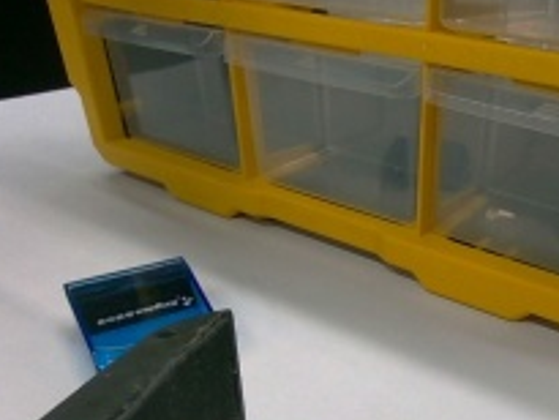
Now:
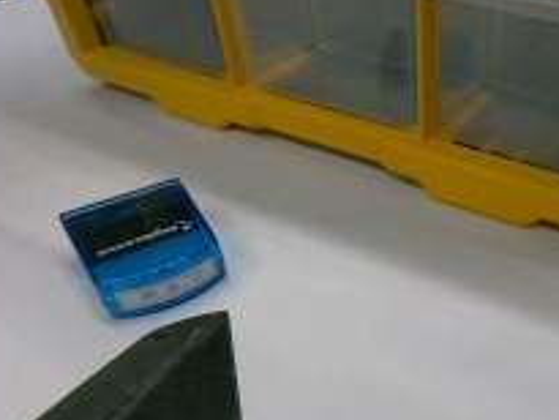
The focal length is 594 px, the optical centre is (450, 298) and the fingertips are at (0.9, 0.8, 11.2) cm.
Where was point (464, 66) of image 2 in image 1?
[462, 172]
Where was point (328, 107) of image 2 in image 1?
[332, 202]
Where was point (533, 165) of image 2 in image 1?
[524, 263]
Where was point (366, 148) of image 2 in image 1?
[366, 241]
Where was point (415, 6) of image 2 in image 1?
[420, 115]
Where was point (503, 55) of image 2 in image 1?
[497, 164]
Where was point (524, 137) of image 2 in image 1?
[516, 238]
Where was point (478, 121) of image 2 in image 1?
[473, 221]
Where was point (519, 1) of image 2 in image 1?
[515, 115]
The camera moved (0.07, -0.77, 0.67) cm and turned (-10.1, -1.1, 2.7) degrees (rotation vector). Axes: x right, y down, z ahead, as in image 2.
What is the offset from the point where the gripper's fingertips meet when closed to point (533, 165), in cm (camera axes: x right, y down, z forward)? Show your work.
Match in image 1: (524, 263)
Lens distortion: small
Corrected for the turn = (524, 263) rotated by (10.1, 1.1, -2.7) degrees = (533, 152)
Shift in y = 152 - 165 = -13 px
Pixels from centre = 152 - 298 = -146 px
Depth = (focal length * move down - pixels from centre * move ahead) / shift = (594 * (-0.77) - (-146) * 0.67) / (-13) = (-457.38 - (-97.82)) / (-13) = -359.56 / (-13) = 27.7 cm
Right of the camera = (x - centre x) * depth / focal length = (533 - 450) * 27.7 / 594 = 3.9 cm
Down from the camera = (y - centre y) * depth / focal length = (165 - 298) * 27.7 / 594 = -6.2 cm
Offset = (right, down, depth) - fingertips = (3.9, -6.2, 27.7) - (0.9, 0.8, 11.2) = (3.0, -7.0, 16.5) cm
Would the fingertips close on that exact spot? no
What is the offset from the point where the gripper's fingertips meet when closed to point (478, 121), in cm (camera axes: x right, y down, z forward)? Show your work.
Match in image 1: (473, 221)
Lens distortion: small
Corrected for the turn = (473, 221) rotated by (10.1, 1.1, -2.7) degrees = (479, 109)
Shift in y = 109 - 121 = -12 px
Pixels from centre = 109 - 298 = -189 px
Depth = (focal length * move down - pixels from centre * move ahead) / shift = (594 * (-0.77) - (-189) * 0.67) / (-12) = (-457.38 - (-126.63)) / (-12) = -330.75 / (-12) = 27.6 cm
Right of the camera = (x - centre x) * depth / focal length = (478 - 450) * 27.6 / 594 = 1.3 cm
Down from the camera = (y - centre y) * depth / focal length = (121 - 298) * 27.6 / 594 = -8.2 cm
Offset = (right, down, depth) - fingertips = (1.3, -8.2, 27.6) - (0.9, 0.8, 11.2) = (0.4, -9.0, 16.4) cm
Would the fingertips close on that exact spot? no
